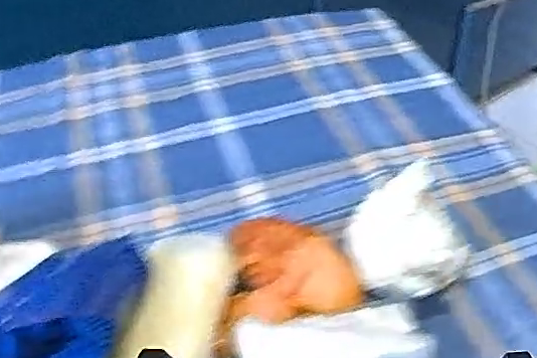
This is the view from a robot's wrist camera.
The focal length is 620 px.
(1) Can I get the width of the white plastic packet at (402, 241) (cm)? Roughly is fine.
Solution: 5 cm
(2) Could you estimate how far the blue cloth at (44, 332) is from the camera (cm)? Roughly is fine.
Solution: It's roughly 20 cm from the lens.
(3) I'm wondering how far the blue cloth at (44, 332) is from the white plastic packet at (402, 241). (Unit: cm) Roughly is fine.
Solution: Looks like 14 cm.
